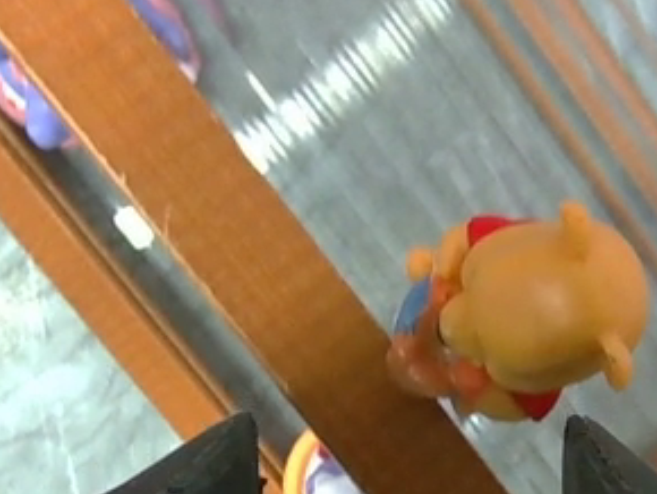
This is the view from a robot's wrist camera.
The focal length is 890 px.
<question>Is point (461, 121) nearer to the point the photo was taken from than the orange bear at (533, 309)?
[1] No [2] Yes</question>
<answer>1</answer>
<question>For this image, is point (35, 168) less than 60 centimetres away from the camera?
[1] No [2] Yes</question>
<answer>2</answer>
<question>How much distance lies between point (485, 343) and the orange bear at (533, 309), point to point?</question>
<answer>0.9 centimetres</answer>
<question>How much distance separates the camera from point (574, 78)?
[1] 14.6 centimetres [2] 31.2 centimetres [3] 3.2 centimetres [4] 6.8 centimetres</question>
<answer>2</answer>
